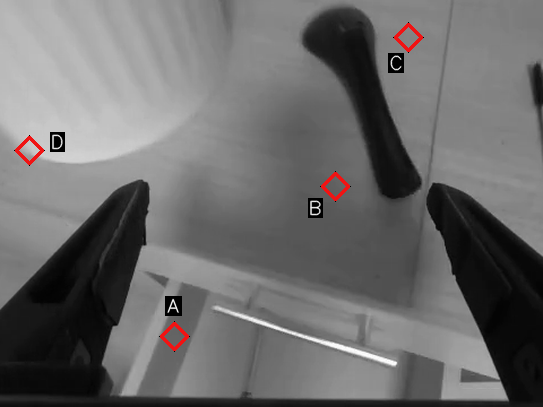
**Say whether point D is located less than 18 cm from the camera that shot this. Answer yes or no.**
no

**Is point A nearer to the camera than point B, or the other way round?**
point B

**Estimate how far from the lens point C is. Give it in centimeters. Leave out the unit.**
31.8

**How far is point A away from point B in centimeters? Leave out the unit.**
35.4

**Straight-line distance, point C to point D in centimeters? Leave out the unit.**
30.5

